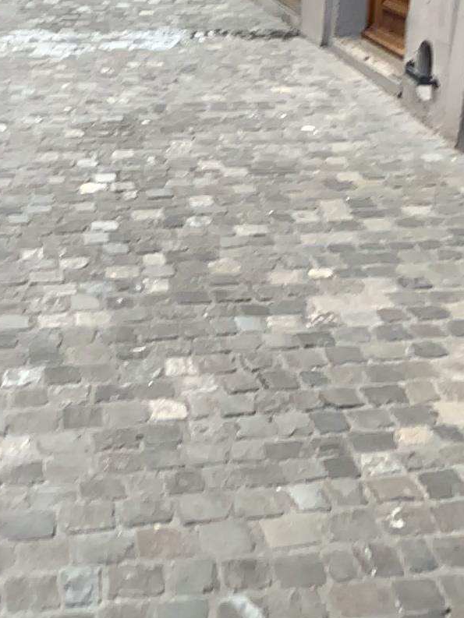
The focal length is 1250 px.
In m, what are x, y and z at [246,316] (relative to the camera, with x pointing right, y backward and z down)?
(0.04, -3.44, 0.02)

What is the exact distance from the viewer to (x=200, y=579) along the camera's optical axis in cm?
231

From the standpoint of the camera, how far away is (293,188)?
173 inches

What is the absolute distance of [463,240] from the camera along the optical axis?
158 inches

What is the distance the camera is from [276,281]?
12.0ft

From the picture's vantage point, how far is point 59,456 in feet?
8.84

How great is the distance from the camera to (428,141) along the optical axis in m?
4.92

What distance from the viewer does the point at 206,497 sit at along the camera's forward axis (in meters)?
2.56

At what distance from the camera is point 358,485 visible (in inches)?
103

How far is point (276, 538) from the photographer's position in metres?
2.43
